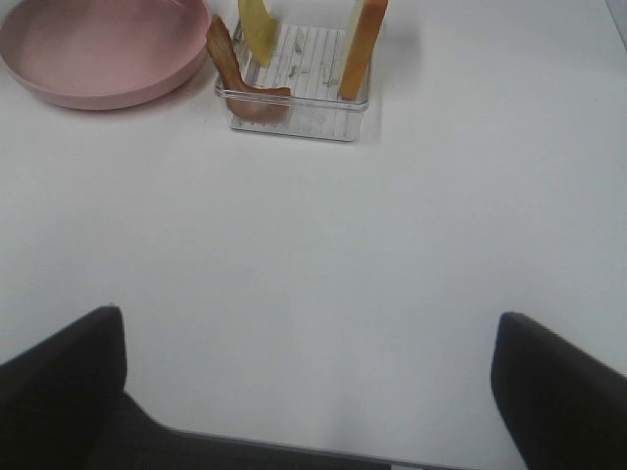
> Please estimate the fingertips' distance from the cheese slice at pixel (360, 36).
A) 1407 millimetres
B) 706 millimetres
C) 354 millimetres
C
